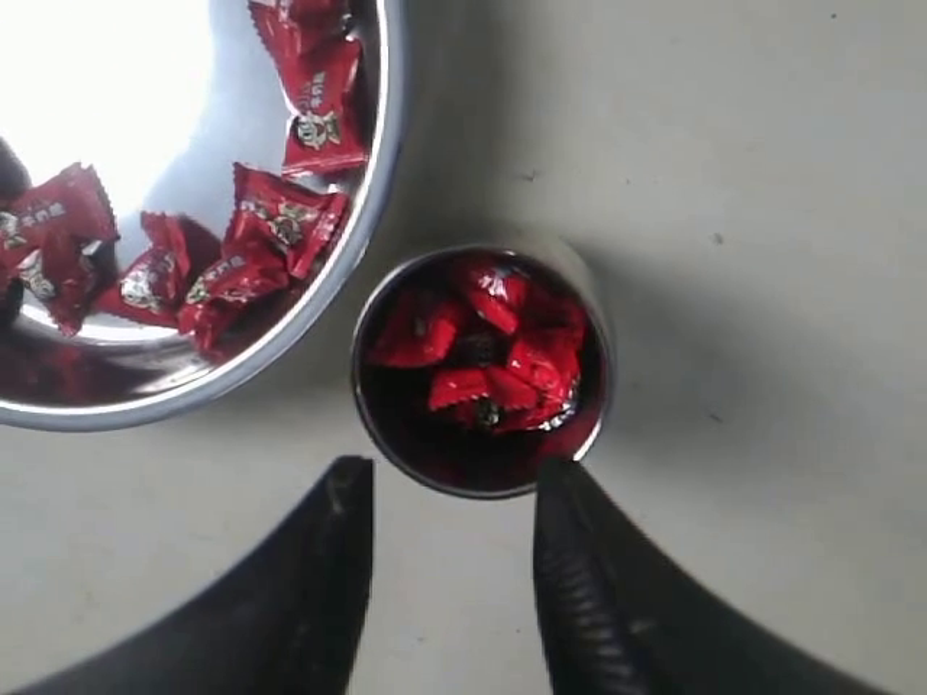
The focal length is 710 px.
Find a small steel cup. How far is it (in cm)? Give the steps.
Pixel: (465, 464)
Opposite edges: (356, 402), (610, 339)
Size in pixels = sqrt((610 - 356)^2 + (402 - 339)^2) = 262 px
Real size: about 6.6 cm
Depth = focal length * real size / size in pixels = 710 * 6.6 / 262 = 17.9 cm
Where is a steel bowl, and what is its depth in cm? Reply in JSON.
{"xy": [162, 94], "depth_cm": 25.1}
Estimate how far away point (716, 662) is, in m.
0.06
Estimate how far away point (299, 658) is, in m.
0.07
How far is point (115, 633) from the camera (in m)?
0.30
